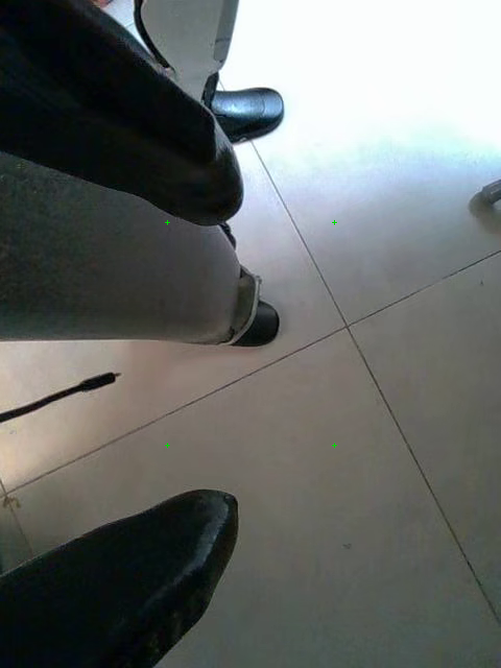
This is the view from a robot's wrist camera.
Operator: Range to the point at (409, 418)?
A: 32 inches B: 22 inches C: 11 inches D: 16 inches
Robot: B
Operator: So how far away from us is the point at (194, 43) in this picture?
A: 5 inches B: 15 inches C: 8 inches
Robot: B
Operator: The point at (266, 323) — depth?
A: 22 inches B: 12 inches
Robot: A
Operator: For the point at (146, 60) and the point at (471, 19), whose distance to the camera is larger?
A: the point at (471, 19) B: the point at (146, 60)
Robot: A
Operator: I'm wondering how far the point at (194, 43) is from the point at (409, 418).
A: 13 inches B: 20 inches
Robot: B
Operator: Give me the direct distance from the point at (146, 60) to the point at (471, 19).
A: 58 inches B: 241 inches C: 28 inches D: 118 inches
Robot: C
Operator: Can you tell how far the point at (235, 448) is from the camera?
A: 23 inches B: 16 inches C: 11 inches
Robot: A
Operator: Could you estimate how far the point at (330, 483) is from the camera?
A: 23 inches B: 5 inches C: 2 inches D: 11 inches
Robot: A
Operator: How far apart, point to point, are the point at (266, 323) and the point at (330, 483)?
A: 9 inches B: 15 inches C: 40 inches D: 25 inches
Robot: A
